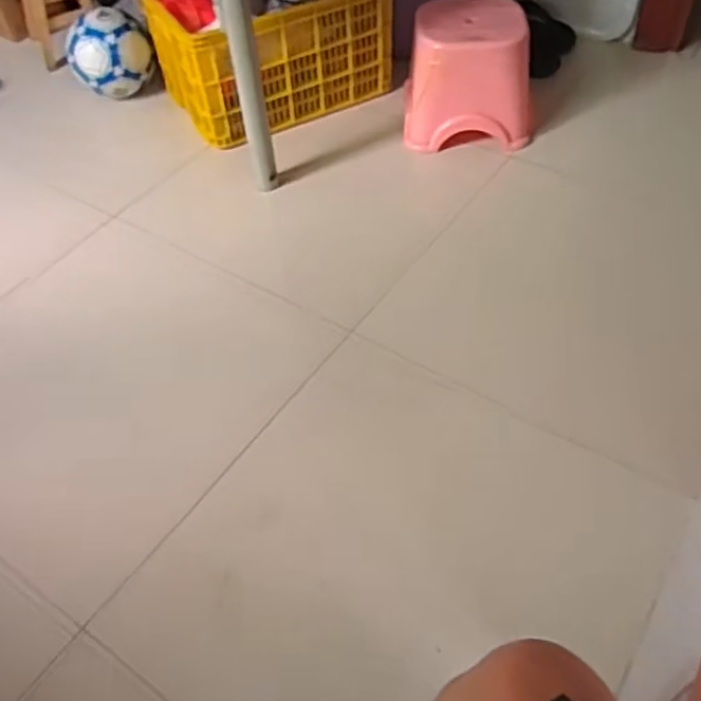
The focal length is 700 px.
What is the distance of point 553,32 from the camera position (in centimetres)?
164.0

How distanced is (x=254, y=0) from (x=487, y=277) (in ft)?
2.424

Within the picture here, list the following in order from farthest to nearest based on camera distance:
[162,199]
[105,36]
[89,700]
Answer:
1. [162,199]
2. [105,36]
3. [89,700]

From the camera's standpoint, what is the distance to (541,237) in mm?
1463

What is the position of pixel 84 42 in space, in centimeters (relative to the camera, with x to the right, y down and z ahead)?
(-60.4, -69.7, 158.9)

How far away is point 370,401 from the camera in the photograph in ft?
3.509

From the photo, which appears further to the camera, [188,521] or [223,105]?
[223,105]

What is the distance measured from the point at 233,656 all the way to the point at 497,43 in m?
1.153

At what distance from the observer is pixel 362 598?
94.5 centimetres

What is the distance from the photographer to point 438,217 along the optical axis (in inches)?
59.51

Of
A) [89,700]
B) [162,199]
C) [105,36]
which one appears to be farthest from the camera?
[162,199]

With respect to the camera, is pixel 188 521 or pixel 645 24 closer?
pixel 188 521

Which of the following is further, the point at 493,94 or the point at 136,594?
the point at 493,94

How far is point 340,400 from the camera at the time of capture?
109.8 centimetres

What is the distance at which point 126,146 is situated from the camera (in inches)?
70.85

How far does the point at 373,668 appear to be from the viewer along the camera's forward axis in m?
0.917

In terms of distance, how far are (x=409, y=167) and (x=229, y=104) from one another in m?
0.399

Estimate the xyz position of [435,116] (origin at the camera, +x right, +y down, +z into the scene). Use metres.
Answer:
(0.173, -0.478, 1.429)

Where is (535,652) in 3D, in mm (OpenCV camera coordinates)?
(112, 183, 424)

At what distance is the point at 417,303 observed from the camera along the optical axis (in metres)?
1.339

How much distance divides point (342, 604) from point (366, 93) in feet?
3.790

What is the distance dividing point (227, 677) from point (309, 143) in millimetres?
1139

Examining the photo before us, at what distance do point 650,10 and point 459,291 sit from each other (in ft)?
2.766
